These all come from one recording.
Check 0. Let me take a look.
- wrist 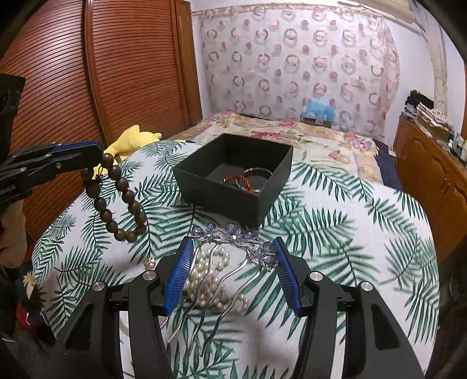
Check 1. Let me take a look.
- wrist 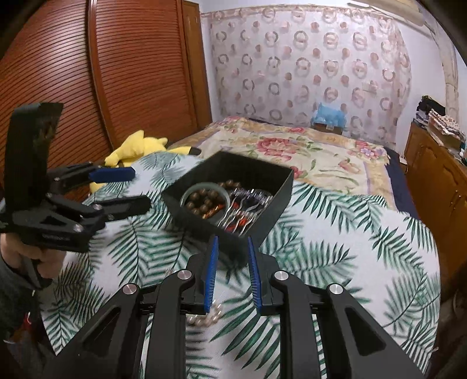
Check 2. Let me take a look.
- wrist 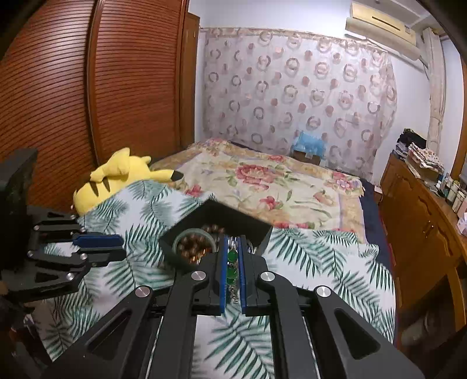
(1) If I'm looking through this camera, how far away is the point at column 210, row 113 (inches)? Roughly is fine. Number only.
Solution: 85
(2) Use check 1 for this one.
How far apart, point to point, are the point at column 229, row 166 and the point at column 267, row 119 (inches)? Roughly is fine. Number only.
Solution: 78
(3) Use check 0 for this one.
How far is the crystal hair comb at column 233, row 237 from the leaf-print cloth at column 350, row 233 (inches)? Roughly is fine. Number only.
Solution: 7
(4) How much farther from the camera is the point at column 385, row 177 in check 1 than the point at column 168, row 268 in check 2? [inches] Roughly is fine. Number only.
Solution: 19
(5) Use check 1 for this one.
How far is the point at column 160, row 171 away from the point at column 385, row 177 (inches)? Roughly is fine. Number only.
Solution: 43
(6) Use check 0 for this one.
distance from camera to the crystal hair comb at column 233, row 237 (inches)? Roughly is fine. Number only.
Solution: 5
